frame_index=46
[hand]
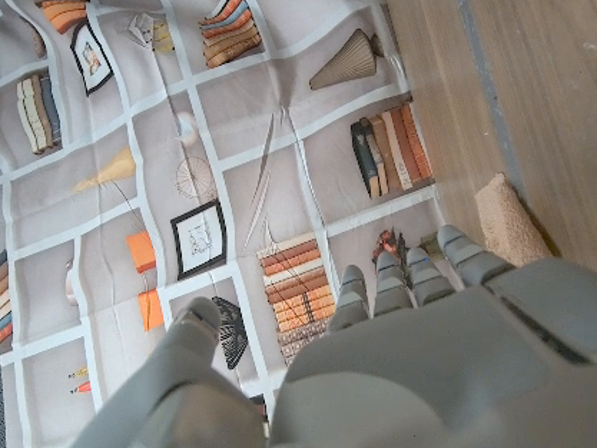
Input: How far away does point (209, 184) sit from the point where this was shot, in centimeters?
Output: 59.0
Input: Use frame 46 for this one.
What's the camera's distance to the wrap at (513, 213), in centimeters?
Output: 21.4
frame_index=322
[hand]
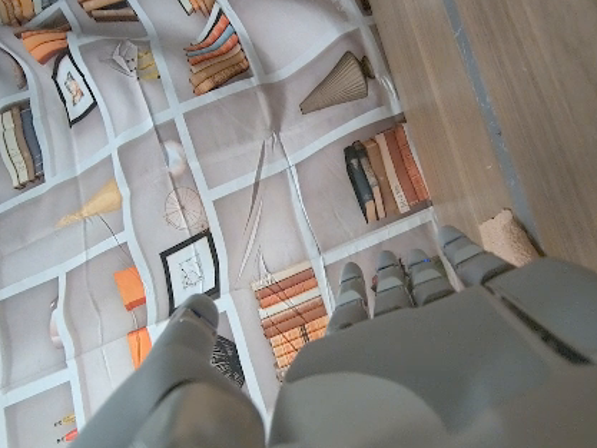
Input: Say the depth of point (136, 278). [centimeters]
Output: 58.1
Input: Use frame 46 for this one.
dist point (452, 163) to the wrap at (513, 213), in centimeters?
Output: 16.9
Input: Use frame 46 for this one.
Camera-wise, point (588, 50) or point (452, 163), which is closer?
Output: point (588, 50)
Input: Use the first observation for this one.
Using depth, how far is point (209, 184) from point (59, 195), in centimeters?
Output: 31.9
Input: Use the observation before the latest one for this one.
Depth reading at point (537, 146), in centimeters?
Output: 18.4
